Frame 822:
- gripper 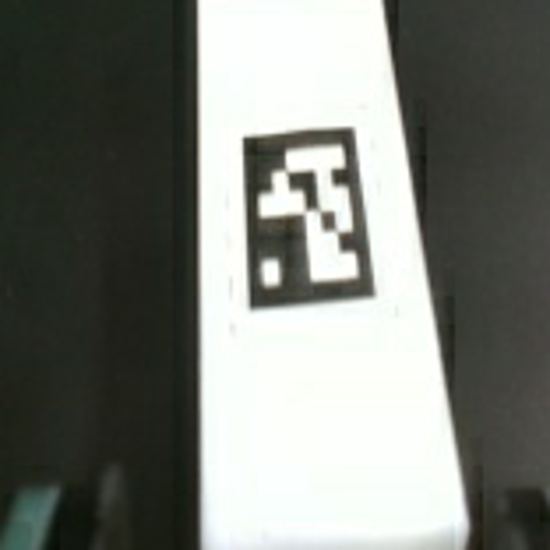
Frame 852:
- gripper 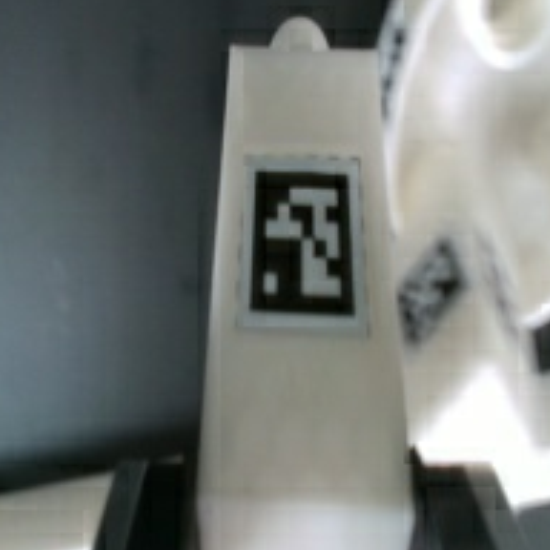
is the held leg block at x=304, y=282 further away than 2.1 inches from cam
yes
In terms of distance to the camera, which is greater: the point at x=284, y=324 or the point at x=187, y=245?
the point at x=187, y=245
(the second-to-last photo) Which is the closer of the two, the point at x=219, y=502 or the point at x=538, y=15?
the point at x=219, y=502
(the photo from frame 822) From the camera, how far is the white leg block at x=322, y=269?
about 3.4 inches
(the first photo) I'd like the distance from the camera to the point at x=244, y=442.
about 3.0 inches
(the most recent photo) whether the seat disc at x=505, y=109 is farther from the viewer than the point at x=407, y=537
yes
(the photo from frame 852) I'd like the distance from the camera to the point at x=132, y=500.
about 3.0 inches
